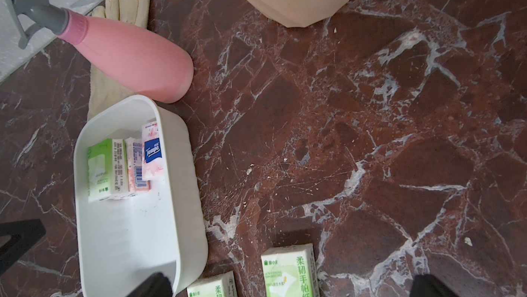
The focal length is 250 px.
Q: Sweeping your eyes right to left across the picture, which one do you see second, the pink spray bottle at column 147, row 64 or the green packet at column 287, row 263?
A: the pink spray bottle
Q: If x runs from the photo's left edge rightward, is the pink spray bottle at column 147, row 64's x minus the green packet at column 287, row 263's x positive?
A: no
